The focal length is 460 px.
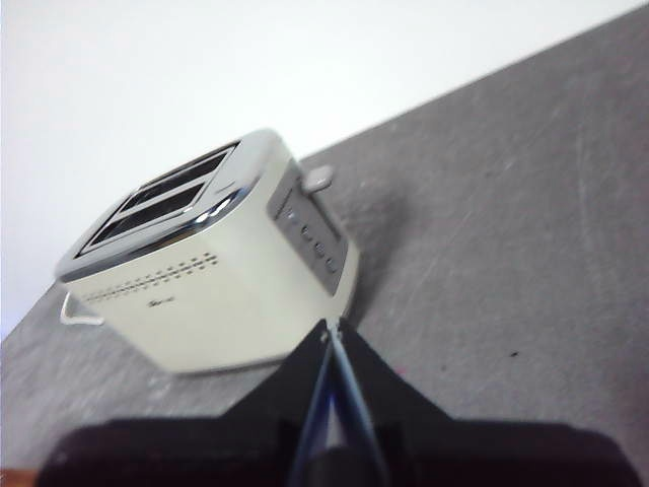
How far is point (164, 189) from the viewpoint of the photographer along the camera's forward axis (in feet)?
1.493

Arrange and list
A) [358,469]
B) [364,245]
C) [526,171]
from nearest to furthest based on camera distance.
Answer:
[358,469] → [526,171] → [364,245]

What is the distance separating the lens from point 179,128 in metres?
0.872

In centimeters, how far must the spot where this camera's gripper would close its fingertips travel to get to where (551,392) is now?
23.1

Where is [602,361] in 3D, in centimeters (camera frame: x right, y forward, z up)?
(17.2, 29.3, -7.6)

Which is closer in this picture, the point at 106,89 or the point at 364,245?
the point at 364,245

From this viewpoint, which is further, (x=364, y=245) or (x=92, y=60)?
(x=92, y=60)

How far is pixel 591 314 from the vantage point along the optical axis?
0.321 m

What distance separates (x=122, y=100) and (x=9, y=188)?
410mm

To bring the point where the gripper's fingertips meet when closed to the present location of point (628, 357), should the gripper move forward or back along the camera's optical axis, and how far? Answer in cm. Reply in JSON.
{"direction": "forward", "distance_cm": 16.3}

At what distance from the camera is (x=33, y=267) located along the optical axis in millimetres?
1207

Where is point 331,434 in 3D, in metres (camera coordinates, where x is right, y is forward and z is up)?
(-0.001, 0.346, -0.146)

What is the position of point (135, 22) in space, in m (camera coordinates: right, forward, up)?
(-0.325, 0.758, 0.362)

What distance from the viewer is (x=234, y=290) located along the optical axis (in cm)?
37.9

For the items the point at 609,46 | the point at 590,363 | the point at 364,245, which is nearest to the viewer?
the point at 590,363

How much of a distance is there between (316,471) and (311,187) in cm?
32.1

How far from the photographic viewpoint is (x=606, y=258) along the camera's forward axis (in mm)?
348

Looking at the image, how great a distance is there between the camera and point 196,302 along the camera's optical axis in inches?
15.63

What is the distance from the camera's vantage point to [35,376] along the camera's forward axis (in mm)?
740

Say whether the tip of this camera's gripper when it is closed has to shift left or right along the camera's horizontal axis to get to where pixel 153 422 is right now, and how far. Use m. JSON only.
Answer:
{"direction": "left", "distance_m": 0.024}

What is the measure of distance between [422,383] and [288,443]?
305 mm

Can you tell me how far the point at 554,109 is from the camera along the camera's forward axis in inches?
21.14

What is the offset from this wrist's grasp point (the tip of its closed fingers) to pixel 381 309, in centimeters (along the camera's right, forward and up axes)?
(4.6, 31.2, -3.5)

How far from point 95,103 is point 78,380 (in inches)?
20.17

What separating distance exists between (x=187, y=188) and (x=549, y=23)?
575 millimetres

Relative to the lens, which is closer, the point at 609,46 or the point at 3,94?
the point at 609,46

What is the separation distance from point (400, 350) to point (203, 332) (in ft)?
0.598
